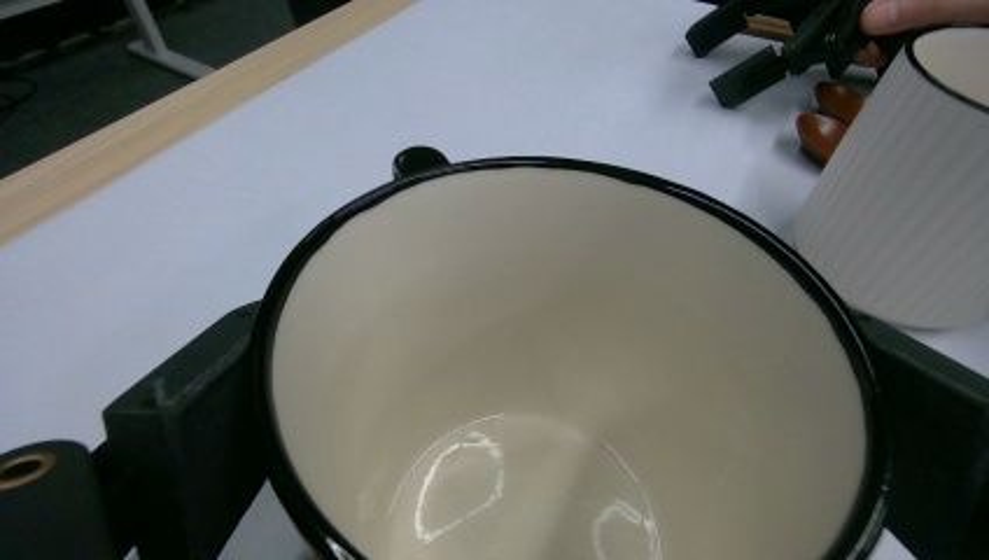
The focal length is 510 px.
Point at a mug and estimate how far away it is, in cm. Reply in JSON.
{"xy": [572, 376], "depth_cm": 13.0}
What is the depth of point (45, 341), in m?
0.203
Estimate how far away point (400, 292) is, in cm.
10.0
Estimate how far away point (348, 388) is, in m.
0.093
